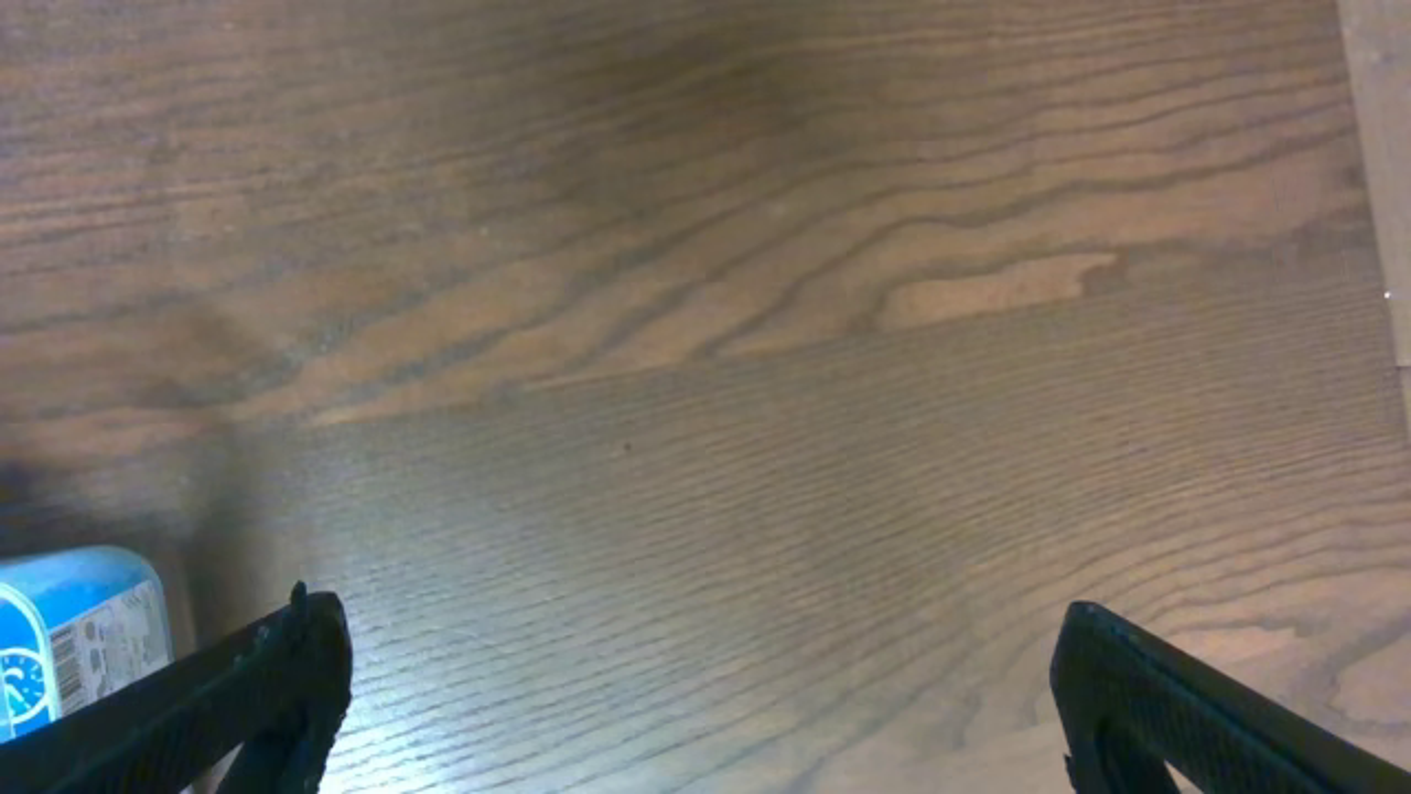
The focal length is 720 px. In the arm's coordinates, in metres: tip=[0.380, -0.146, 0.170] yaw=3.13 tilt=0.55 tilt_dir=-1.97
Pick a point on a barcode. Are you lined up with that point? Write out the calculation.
Barcode: pixel (60, 640)
Going straight down, the gripper lands at: (593, 522)
Offset right in the picture ~ -0.148 m
Offset up in the picture ~ -0.026 m
Picture right, in the arm's axes = (cos(yaw), sin(yaw)) = (cos(3.13), sin(3.13)) = (-1.000, 0.012)
Picture up, in the arm's axes = (-sin(yaw), cos(yaw)) = (-0.012, -1.000)
Move = offset right * picture right + offset up * picture up = -0.148 * (-1.000, 0.012) + (-0.026) * (-0.012, -1.000) = (0.148, 0.024) m
Target = tip + move = (0.380, -0.146) + (0.148, 0.024) = (0.528, -0.122) m
Distance to move = sqrt(0.148**2 + 0.024**2) = 0.150 m
Lined up (within 0.02 m)? 0.150 >= 0.02, so no
